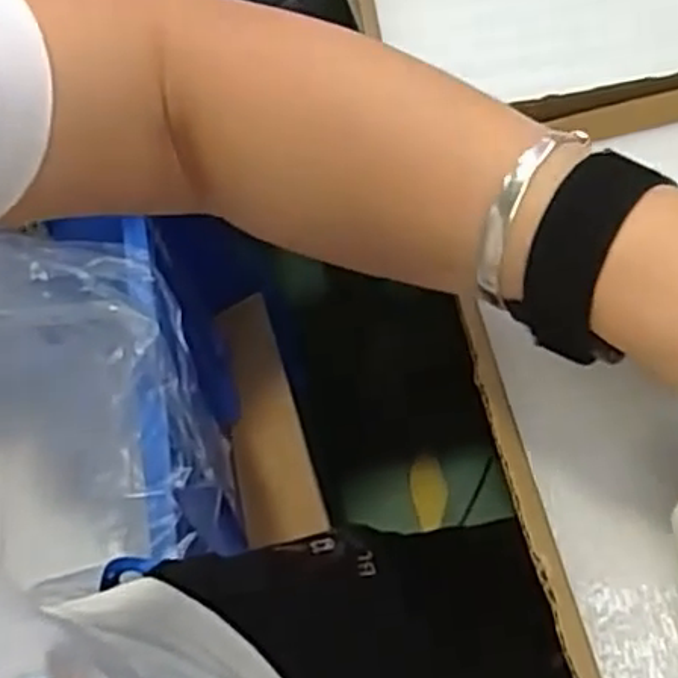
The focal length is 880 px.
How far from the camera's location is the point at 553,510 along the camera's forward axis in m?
0.300

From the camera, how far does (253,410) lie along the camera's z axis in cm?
96.7

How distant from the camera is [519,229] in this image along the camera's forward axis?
250 mm

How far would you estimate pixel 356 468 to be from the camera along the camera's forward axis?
1208mm

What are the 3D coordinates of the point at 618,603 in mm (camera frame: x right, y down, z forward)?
(88, 81, 276)

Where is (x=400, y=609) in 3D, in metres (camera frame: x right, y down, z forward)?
(0.048, 0.180, 0.634)

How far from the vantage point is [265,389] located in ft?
3.211

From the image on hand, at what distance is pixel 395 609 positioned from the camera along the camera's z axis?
0.634 m

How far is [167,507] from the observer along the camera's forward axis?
0.604 meters

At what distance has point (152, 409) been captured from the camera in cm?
65.1

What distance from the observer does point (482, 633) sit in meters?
0.621

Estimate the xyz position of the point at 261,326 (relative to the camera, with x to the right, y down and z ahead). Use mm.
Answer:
(-77, -20, 1007)
